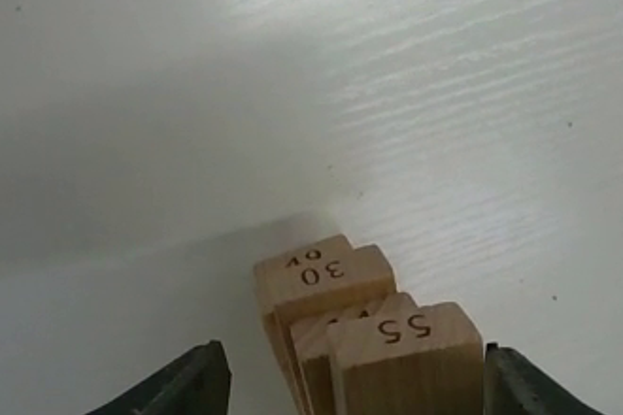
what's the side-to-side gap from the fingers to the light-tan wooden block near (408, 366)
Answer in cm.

Something like 1.0 cm right.

